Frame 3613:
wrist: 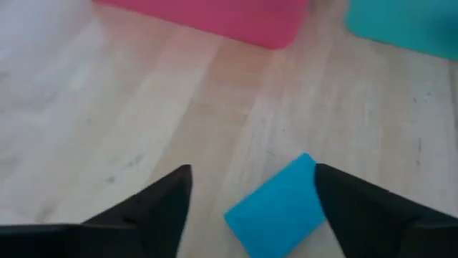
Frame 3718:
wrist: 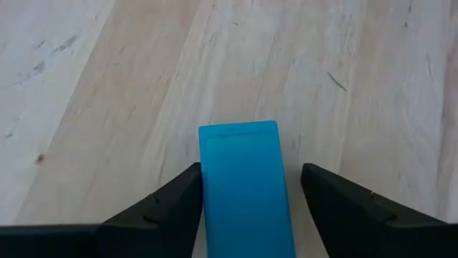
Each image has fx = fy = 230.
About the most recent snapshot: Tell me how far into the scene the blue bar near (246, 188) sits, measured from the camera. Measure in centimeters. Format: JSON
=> {"answer_cm": 8.8}
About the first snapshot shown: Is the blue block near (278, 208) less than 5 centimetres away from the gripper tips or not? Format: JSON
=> {"answer": true}
